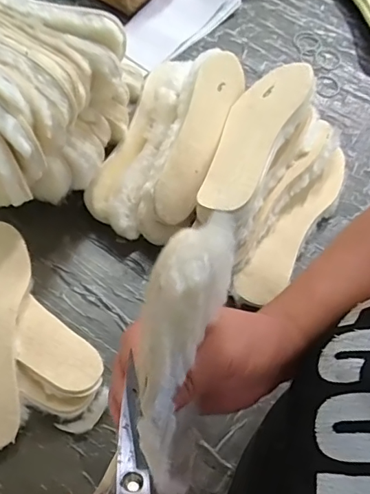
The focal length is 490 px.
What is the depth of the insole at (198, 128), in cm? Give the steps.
Endpoints: (229, 52), (170, 227)
Real size ~ 23.5 cm
Size in pixels = sqrt((229 - 170)**2 + (227 - 52)**2) = 185 px
Depth = focal length * real size / size in pixels = 490 * 23.5 / 185 = 62.2 cm
